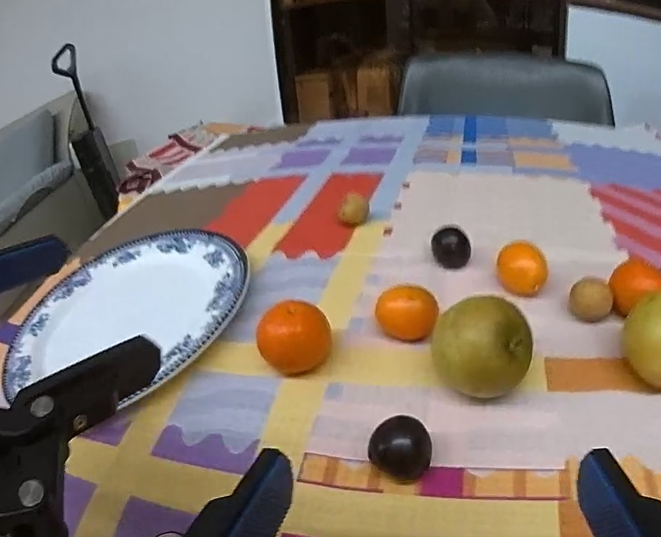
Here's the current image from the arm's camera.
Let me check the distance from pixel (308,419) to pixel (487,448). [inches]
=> 3.4 in
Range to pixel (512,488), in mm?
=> 156 mm
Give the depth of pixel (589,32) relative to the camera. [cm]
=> 89.2 cm
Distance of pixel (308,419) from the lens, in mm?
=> 210 mm
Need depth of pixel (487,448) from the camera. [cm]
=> 17.6 cm
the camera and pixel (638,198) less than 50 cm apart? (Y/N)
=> Y
